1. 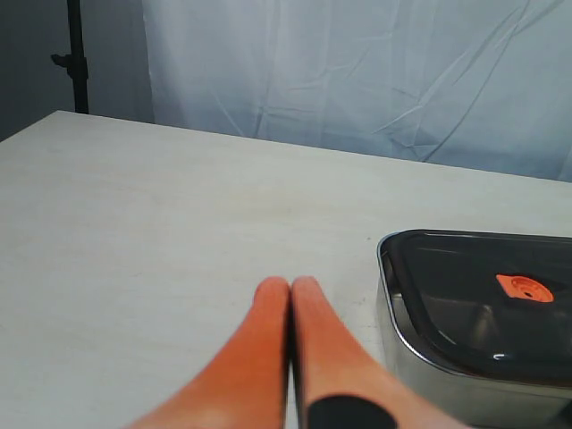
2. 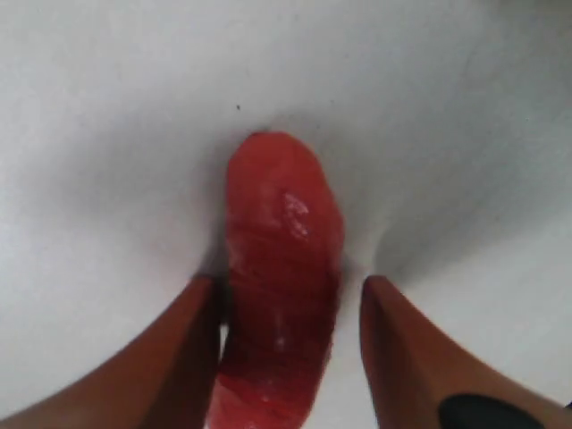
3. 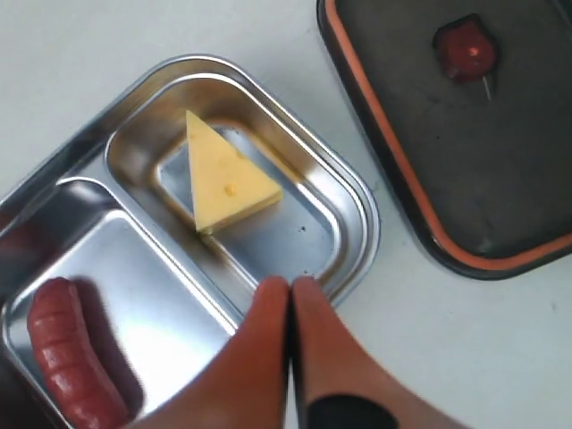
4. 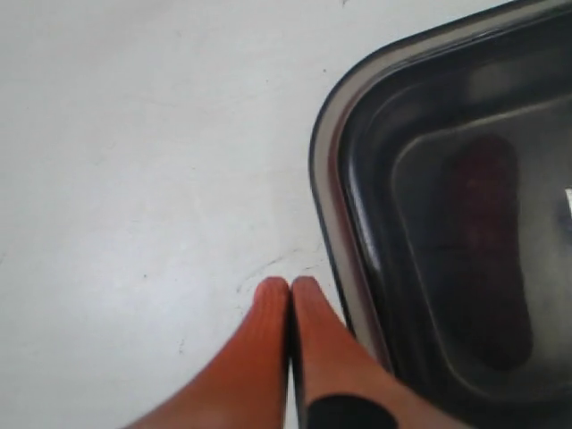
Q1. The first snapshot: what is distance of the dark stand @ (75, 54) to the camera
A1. The depth of the dark stand @ (75, 54) is 715 millimeters.

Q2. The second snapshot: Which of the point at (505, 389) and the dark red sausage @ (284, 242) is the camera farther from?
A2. Comparing the dark red sausage @ (284, 242) and the point at (505, 389), the more distant object is the dark red sausage @ (284, 242).

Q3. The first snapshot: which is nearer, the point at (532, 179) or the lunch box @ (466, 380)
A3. Between the point at (532, 179) and the lunch box @ (466, 380), the one closer to the camera is the lunch box @ (466, 380).

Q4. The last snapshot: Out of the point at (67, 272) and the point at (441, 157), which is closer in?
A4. In the comparison between the point at (67, 272) and the point at (441, 157), the closer to the camera is the point at (441, 157).

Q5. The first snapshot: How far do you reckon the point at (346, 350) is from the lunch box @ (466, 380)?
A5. Measured point to point, the point at (346, 350) and the lunch box @ (466, 380) are 231 millimeters apart.

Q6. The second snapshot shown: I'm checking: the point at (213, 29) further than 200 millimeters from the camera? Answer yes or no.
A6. No.

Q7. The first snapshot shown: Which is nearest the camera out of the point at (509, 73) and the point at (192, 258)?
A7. Of the two, the point at (509, 73) and the point at (192, 258), the one nearest the camera is the point at (192, 258).

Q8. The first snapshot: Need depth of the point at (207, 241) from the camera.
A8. The range from the camera to the point at (207, 241) is 455 millimeters.

